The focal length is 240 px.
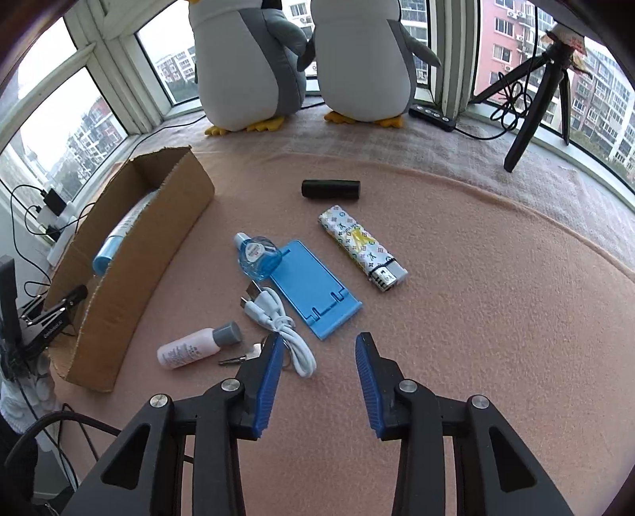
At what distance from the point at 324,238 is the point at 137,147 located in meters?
0.611

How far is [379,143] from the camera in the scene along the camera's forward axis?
0.810 feet

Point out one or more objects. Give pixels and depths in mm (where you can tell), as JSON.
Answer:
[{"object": "pink blanket", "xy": [476, 317], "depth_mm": 145}, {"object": "clear blue bottle", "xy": [256, 254]}, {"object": "patterned lighter", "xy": [361, 247], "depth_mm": 174}, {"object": "small pink bottle", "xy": [190, 349], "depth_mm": 152}, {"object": "white cable", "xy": [277, 322]}, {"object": "black cylinder", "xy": [331, 190], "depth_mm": 204}]

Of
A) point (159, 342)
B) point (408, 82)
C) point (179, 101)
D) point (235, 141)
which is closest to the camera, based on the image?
point (159, 342)

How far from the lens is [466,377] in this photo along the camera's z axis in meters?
0.129

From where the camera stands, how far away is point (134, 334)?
0.612ft

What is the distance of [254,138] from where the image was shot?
30.0cm

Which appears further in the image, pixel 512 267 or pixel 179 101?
pixel 179 101

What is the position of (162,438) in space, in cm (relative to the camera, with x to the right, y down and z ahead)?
(-4.5, 4.7, 4.8)

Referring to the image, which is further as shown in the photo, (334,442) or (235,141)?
(235,141)

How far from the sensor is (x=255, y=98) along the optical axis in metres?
0.262

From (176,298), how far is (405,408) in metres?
0.205

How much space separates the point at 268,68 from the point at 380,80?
147 mm

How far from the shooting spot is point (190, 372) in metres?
0.162

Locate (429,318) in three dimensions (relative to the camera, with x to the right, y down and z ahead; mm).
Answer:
(75, 29, 152)

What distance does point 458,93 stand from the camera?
22.3 centimetres

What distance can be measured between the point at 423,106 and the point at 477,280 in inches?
11.00

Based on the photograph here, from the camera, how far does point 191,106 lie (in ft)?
1.418
